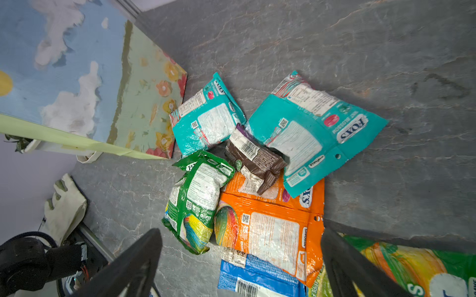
Pushing it toward the image centre, which direction does the teal packet located at (316, 128) go: right or left?
Answer: Left
Would a line sliding down from the top of the photo reach the teal packet located at (316, 128) before the green packet located at (191, 208)?
Answer: Yes
Would it be wrong to deny that the green packet located at (191, 208) is to the left of the teal packet located at (316, 128), from the camera's perspective?
Answer: Yes
